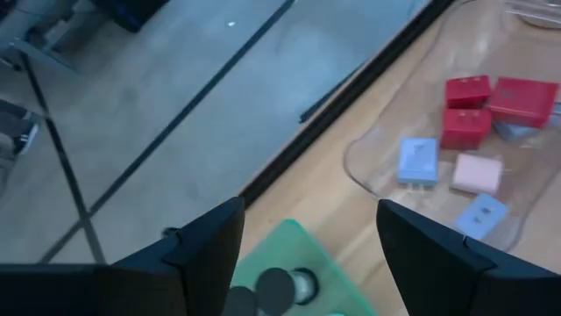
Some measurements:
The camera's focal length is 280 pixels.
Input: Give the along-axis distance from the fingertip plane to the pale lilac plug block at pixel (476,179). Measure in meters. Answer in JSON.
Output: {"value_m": 0.20}
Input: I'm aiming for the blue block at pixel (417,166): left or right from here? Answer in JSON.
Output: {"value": "right"}
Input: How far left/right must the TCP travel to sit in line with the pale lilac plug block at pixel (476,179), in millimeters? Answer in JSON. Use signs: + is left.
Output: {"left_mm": -212}
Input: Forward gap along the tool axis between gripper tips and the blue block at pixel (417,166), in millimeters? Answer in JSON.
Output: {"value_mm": 231}
